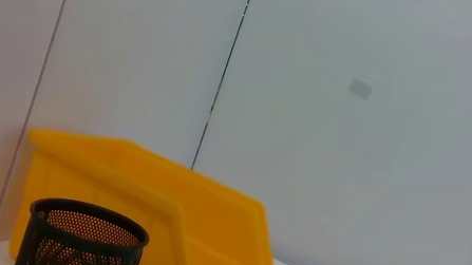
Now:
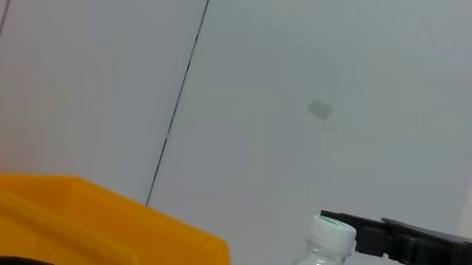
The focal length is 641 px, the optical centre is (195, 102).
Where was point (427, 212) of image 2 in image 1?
[461, 192]
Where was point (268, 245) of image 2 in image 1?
[304, 217]
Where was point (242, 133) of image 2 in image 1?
[283, 110]
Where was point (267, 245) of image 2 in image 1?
[303, 217]
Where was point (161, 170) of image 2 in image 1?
[204, 142]
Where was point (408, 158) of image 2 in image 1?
[445, 139]
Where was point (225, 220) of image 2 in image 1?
[264, 191]
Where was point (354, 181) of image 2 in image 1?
[390, 159]
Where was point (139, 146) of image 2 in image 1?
[185, 117]
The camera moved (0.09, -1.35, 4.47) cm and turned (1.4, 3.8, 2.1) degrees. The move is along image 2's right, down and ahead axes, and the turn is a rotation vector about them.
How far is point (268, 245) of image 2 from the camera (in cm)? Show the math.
In image 1: (304, 217)
Lens distortion: small
Corrected for the turn = (304, 217) rotated by (-1.4, -3.8, -2.1) degrees = (265, 229)
Disparity in y = 229 - 245 = -16 px
Pixels from centre = 229 - 102 = 127 px
Depth = (focal length * move down - pixels from centre * move ahead) / disparity = (641 * (-1.35) - 127 * 4.47) / (-16) = (-865.35 - 567.69) / (-16) = -1433.04 / (-16) = 89.6 cm
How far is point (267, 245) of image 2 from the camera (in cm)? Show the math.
In image 1: (303, 217)
Lens distortion: small
Corrected for the turn = (303, 217) rotated by (-1.4, -3.8, -2.1) degrees = (264, 229)
Disparity in y = 229 - 245 = -16 px
Pixels from centre = 229 - 102 = 127 px
Depth = (focal length * move down - pixels from centre * move ahead) / disparity = (641 * (-1.35) - 127 * 4.47) / (-16) = (-865.35 - 567.69) / (-16) = -1433.04 / (-16) = 89.6 cm
